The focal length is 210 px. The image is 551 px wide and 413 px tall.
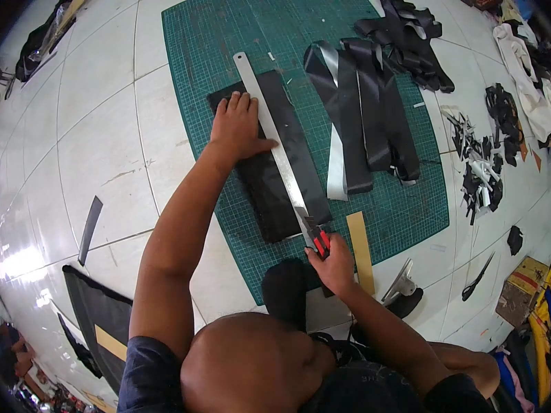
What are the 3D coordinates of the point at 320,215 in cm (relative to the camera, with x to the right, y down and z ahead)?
(9.8, 2.0, 45.2)

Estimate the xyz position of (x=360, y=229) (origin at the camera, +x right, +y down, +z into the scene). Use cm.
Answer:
(19.5, 5.2, 46.0)

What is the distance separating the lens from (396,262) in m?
0.483

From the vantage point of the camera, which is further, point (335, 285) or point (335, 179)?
point (335, 179)

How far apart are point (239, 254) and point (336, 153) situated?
0.311 meters

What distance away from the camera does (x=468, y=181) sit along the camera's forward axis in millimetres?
455

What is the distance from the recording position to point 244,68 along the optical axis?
1.303ft

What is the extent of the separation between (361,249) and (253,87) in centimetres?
44.5

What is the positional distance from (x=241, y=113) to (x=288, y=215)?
229mm

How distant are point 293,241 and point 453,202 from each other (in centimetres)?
49.7

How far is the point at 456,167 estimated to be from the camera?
45.0 centimetres

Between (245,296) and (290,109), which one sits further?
(245,296)

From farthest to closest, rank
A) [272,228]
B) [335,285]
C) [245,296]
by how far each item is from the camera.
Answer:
[245,296] → [272,228] → [335,285]

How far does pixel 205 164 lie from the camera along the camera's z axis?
293mm

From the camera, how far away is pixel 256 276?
0.476 metres

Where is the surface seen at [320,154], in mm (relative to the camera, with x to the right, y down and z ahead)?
(96, -112, 437)

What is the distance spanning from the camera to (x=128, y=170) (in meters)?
0.436

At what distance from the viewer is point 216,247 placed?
45.7cm

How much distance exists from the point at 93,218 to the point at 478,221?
1.234 m

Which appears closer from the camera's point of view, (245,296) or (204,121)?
(204,121)

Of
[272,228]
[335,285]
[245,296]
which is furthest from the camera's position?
[245,296]

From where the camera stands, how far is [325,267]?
41.1cm

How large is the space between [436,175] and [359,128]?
26.5 cm
